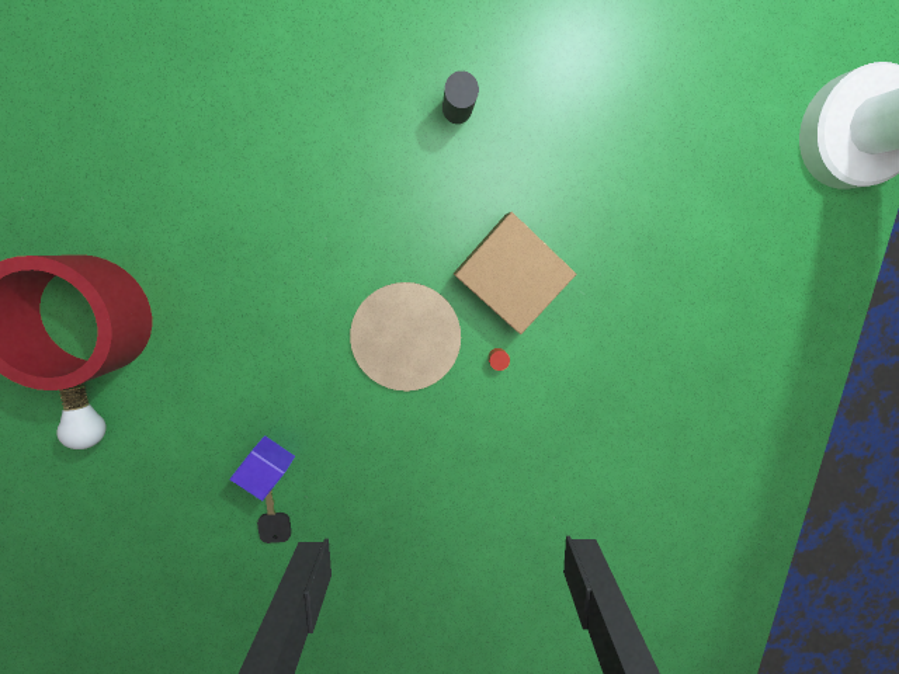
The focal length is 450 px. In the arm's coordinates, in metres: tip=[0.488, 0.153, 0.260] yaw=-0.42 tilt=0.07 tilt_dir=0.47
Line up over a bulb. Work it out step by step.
Bulb: pixel (79, 420)
Going straight down, the gripper lands at: (431, 352)
Gap right in the picture ≈ -0.275 m
Gap up in the picture ≈ -0.045 m
Picture right, in the arm's axes = (cos(yaw), sin(yaw)) = (cos(-0.42), sin(-0.42)) = (0.913, -0.408)
Picture up, in the arm's axes = (-sin(yaw), cos(yaw)) = (0.408, 0.913)
Move = gap right × picture right + gap up × picture up = -0.275 × (0.913, -0.408) + (-0.045) × (0.408, 0.913) = (-0.269, 0.071) m
Goal = tip + move = (0.488, 0.153) + (-0.269, 0.071) = (0.219, 0.224) m
Length of the move = √((-0.269)² + 0.071²) = 0.278 m
Already lined up (within 0.02 m)? 0.278 ≥ 0.02, so no
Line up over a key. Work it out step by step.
Key: pixel (274, 524)
Going straight down, the gripper lands at: (431, 352)
Gap right in the picture ≈ -0.141 m
Gap up in the picture ≈ -0.155 m
Picture right, in the arm's axes = (cos(yaw), sin(yaw)) = (cos(-0.42), sin(-0.42)) = (0.913, -0.408)
Picture up, in the arm's axes = (-sin(yaw), cos(yaw)) = (0.408, 0.913)
Move = gap right × picture right + gap up × picture up = -0.141 × (0.913, -0.408) + (-0.155) × (0.408, 0.913) = (-0.192, -0.084) m
Goal = tip + move = (0.488, 0.153) + (-0.192, -0.084) = (0.296, 0.069) m
Length of the move = √((-0.192)² + (-0.084)²) = 0.210 m
Already lined up (within 0.02 m)? 0.210 ≥ 0.02, so no
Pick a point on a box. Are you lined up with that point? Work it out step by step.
Box: pixel (514, 273)
Going straight down, the gripper lands at: (431, 352)
Gap right in the picture ≈ 0.064 m
Gap up in the picture ≈ 0.066 m
Picture right, in the arm's axes = (cos(yaw), sin(yaw)) = (cos(-0.42), sin(-0.42)) = (0.913, -0.408)
Picture up, in the arm's axes = (-sin(yaw), cos(yaw)) = (0.408, 0.913)
Move = gap right × picture right + gap up × picture up = 0.064 × (0.913, -0.408) + 0.066 × (0.408, 0.913) = (0.085, 0.034) m
Goal = tip + move = (0.488, 0.153) + (0.085, 0.034) = (0.573, 0.187) m
Length of the move = √(0.085² + 0.034²) = 0.092 m
Lined up (within 0.02 m)? 0.092 ≥ 0.02, so no
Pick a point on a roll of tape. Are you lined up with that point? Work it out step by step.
Roll of tape: pixel (30, 334)
Going straight down, the gripper lands at: (431, 352)
Gap right in the picture ≈ -0.307 m
Gap up in the picture ≈ 0.021 m
Picture right, in the arm's axes = (cos(yaw), sin(yaw)) = (cos(-0.42), sin(-0.42)) = (0.913, -0.408)
Picture up, in the arm's axes = (-sin(yaw), cos(yaw)) = (0.408, 0.913)
Move = gap right × picture right + gap up × picture up = -0.307 × (0.913, -0.408) + 0.021 × (0.408, 0.913) = (-0.272, 0.144) m
Goal = tip + move = (0.488, 0.153) + (-0.272, 0.144) = (0.216, 0.297) m
Length of the move = √((-0.272)² + 0.144²) = 0.308 m
Lined up (within 0.02 m)? 0.308 ≥ 0.02, so no
